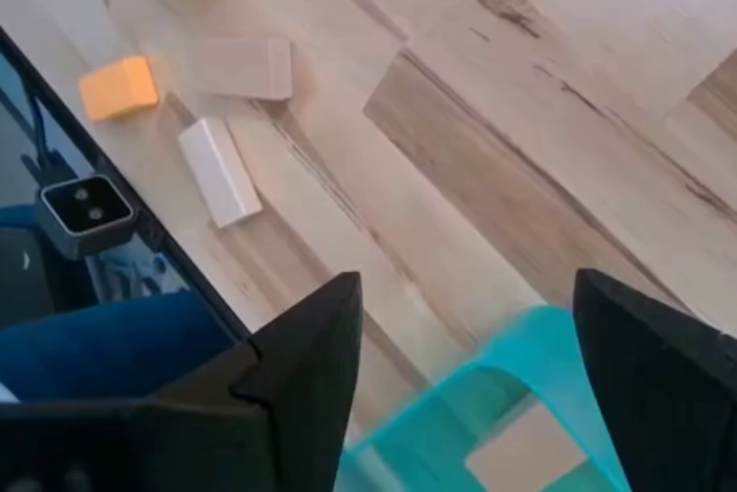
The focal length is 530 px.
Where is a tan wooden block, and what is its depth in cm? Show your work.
Location: (210, 152)
Opposite edges: (197, 121), (240, 219)
Size in the image = √((240 − 197)² + (219 − 121)²) = 107 px
Actual size ≈ 6.1 cm
Distance from the camera = focal length × actual size / size in the image = 530 × 6.1 / 107 = 30.2 cm
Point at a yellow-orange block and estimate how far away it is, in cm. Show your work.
Location: (117, 88)
Opposite edges: (110, 65), (125, 114)
Size in the image = √((125 − 110)² + (114 − 65)²) = 51 px
Actual size ≈ 3.2 cm
Distance from the camera = focal length × actual size / size in the image = 530 × 3.2 / 51 = 33.3 cm
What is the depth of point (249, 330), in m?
0.351
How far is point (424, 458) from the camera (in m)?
0.299
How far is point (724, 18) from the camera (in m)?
0.173
